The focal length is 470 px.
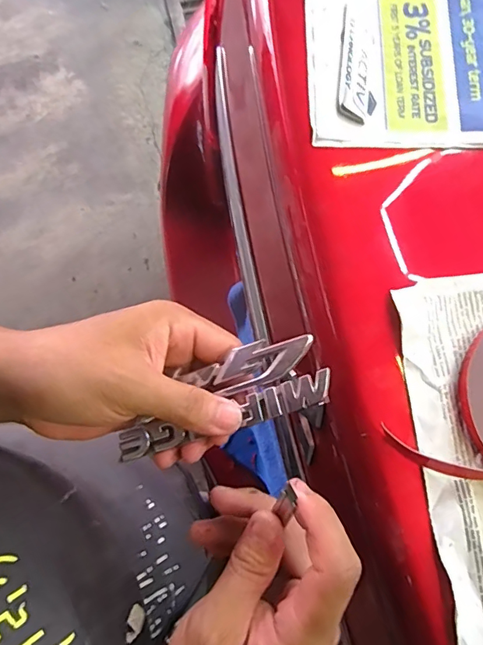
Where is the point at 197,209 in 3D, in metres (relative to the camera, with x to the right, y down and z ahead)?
(-0.074, -0.197, 0.834)

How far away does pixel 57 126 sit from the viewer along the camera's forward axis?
166.1 cm

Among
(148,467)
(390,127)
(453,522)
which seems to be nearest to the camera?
(453,522)

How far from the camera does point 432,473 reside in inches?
11.20

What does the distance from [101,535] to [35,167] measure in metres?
1.57

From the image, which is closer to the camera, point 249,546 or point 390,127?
point 249,546

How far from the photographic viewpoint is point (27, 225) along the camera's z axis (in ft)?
5.17

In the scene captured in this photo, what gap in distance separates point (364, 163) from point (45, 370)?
0.26 meters

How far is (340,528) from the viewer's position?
0.21 metres

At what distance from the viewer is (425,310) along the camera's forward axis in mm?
307

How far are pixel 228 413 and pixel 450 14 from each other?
1.207 feet

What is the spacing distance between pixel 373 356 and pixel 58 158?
1620 mm

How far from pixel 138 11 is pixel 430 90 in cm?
183.2

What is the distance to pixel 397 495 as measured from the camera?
0.29 metres

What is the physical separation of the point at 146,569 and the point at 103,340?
0.19m

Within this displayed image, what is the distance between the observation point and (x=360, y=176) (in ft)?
1.10

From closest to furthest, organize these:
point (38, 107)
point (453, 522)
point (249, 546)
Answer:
point (249, 546) < point (453, 522) < point (38, 107)

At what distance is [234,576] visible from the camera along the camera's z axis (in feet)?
0.75

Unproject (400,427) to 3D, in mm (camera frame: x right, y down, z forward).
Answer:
(103, 68, 293)

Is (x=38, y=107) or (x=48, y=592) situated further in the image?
(x=38, y=107)

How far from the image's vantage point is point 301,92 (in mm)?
360

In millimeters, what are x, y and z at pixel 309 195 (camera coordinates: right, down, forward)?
(51, -93, 341)

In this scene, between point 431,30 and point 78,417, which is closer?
point 78,417
